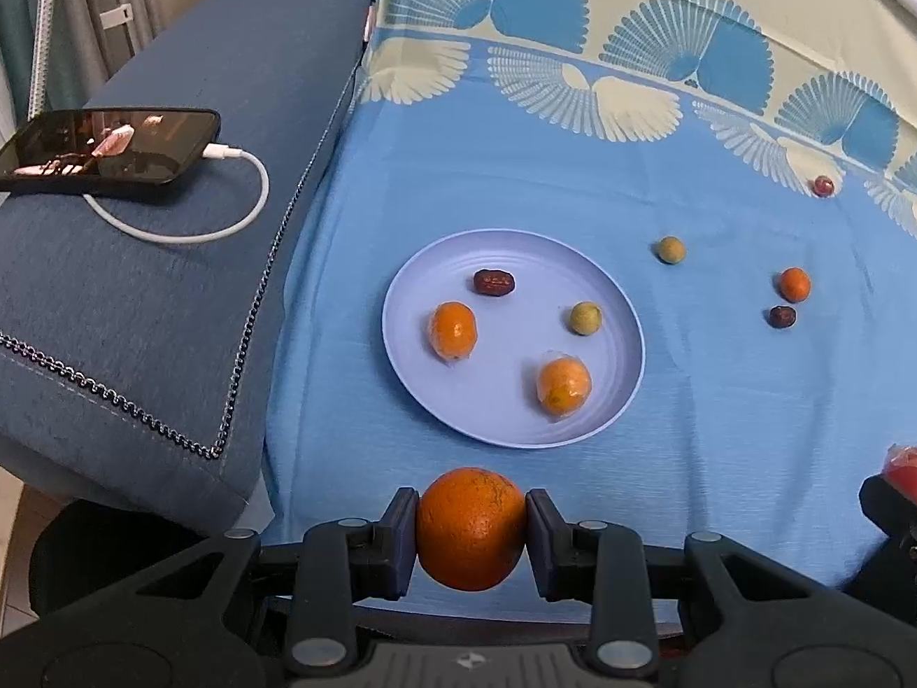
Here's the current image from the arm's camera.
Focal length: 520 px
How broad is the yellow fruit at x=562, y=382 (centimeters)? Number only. 4.0
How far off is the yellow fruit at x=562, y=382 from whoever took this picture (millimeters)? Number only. 357
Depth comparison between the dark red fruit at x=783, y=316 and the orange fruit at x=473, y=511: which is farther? dark red fruit
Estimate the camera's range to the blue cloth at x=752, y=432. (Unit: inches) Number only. 15.3
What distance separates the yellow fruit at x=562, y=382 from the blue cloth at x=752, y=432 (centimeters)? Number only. 18.0
